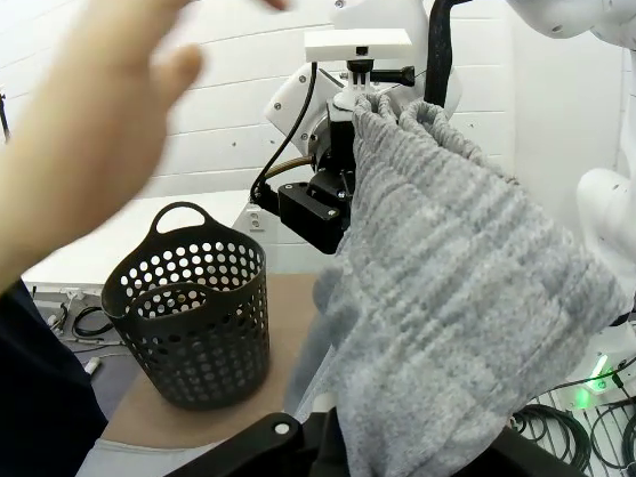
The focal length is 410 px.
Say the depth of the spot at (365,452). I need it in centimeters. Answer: Roughly 8.0 cm.
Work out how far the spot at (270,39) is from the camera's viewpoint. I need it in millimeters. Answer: Roughly 1664 mm.
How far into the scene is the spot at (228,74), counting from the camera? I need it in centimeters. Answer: Roughly 172.9 cm.
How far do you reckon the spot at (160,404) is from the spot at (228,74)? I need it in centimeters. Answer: Roughly 153.3 cm.
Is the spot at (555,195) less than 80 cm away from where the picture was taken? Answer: No.
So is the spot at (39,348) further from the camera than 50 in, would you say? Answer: No.
